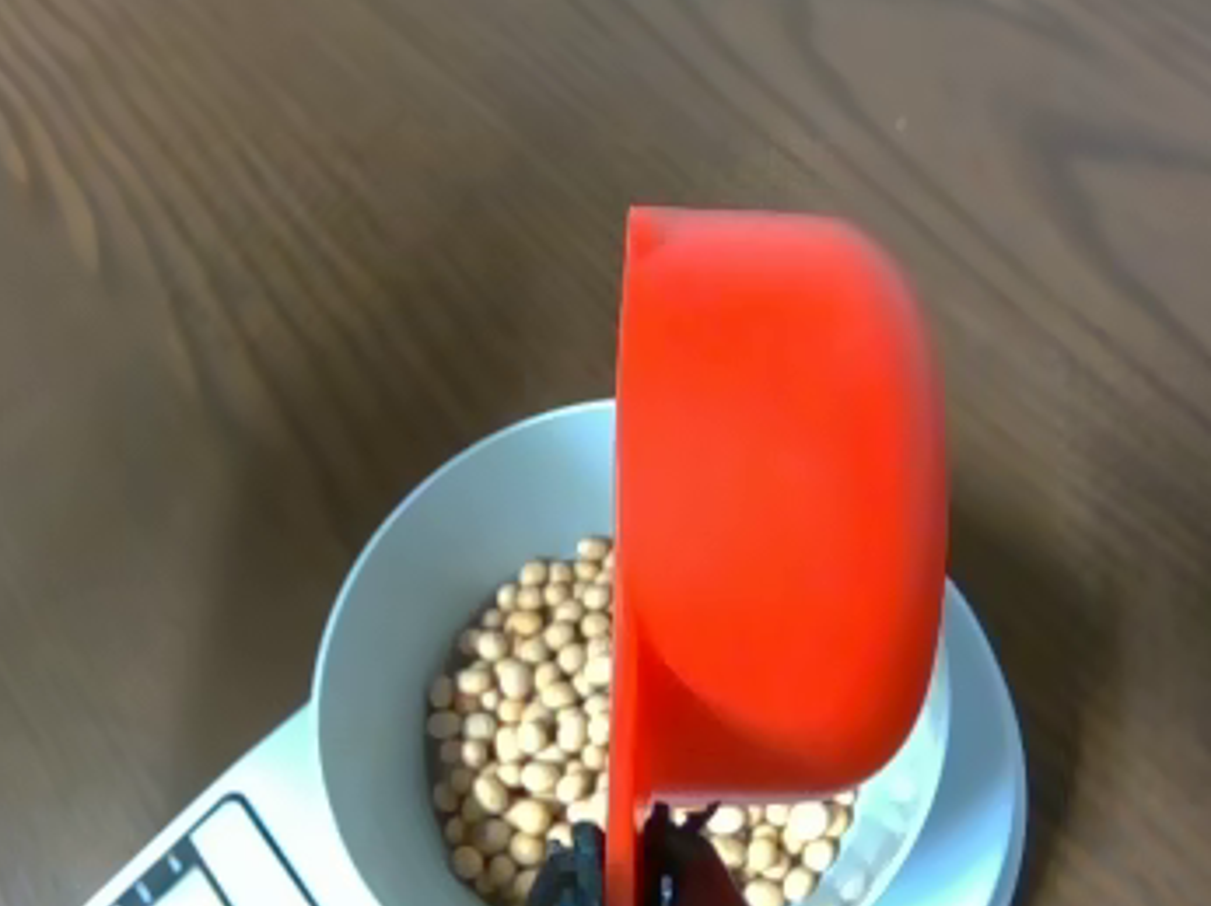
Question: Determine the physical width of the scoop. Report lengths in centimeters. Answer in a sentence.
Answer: I'd say 2.6cm.

